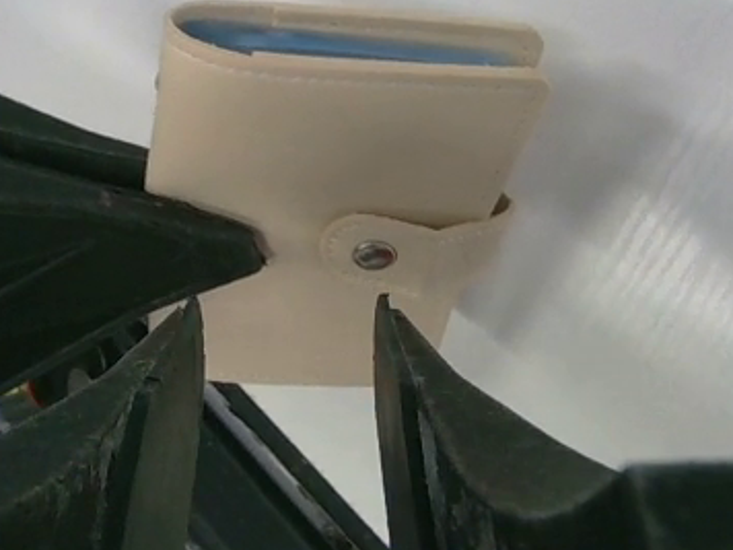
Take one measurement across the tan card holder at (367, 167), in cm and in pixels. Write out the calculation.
Physical size ≈ 8.1 cm
Edge pixels: (146, 183), (509, 214)
Apparent size = √((509 - 146)² + (214 - 183)²) = 364 px
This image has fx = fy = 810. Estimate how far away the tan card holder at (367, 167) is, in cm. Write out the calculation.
Depth = focal length × physical size / apparent size = 810 × 8.1 / 364 = 18.0 cm
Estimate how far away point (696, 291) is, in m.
0.194
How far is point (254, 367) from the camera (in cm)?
21.1
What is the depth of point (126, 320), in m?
0.188
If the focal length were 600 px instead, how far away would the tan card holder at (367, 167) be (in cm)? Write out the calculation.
Depth = focal length × physical size / apparent size = 600 × 8.1 / 364 = 13.4 cm
